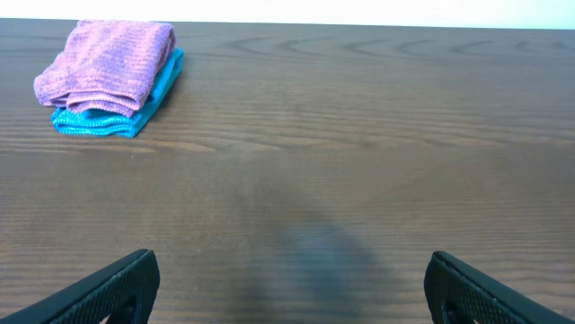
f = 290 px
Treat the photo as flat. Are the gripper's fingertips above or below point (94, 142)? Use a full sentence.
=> In the photo, the gripper's fingertips are below point (94, 142).
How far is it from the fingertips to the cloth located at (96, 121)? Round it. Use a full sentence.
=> From the end effector fingertips to the cloth located at (96, 121) it is 31cm.
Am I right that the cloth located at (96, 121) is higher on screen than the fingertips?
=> Yes.
